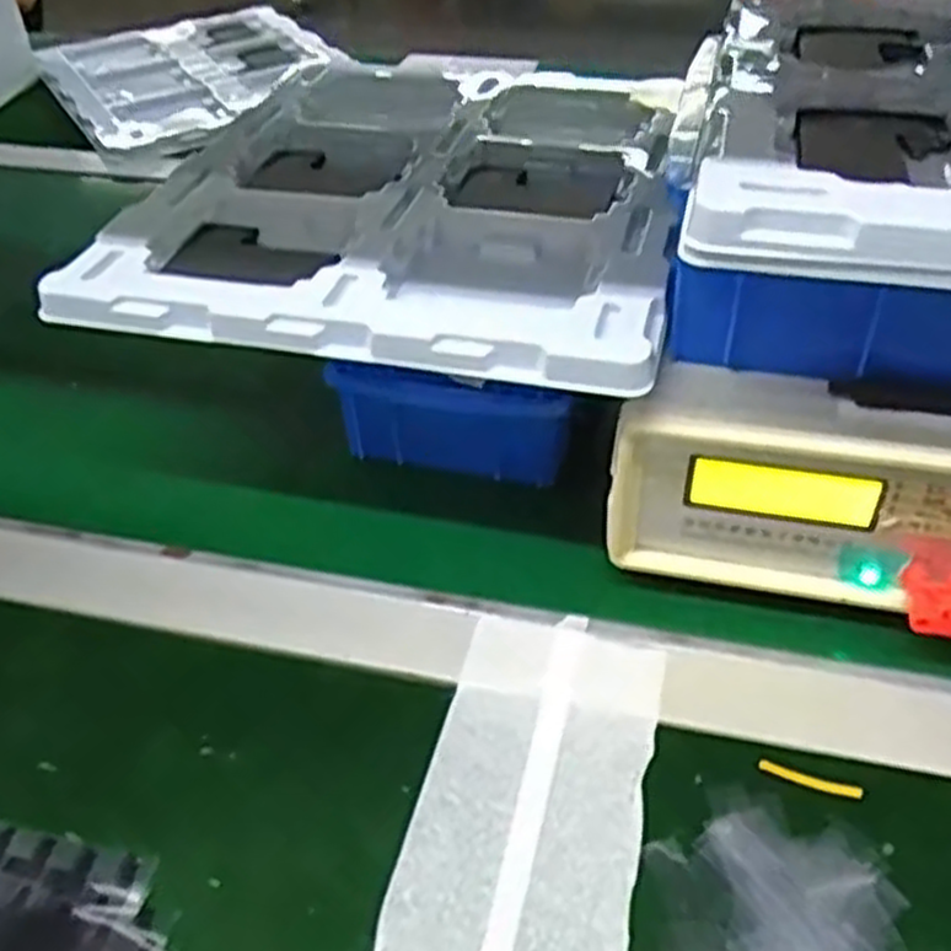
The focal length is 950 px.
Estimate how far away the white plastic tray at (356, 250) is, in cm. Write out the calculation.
Edge pixels: (47, 273), (662, 353)
Real size ≈ 34.0 cm
Apparent size = √((662 - 47)² + (353 - 273)²) = 620 px
Depth = focal length × real size / apparent size = 950 × 34.0 / 620 = 52.1 cm
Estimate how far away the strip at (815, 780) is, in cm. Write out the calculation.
Edge pixels: (757, 764), (863, 796)
Real size ≈ 4.5 cm
Apparent size = √((863 - 757)² + (796 - 764)²) = 111 px
Depth = focal length × real size / apparent size = 950 × 4.5 / 111 = 38.5 cm
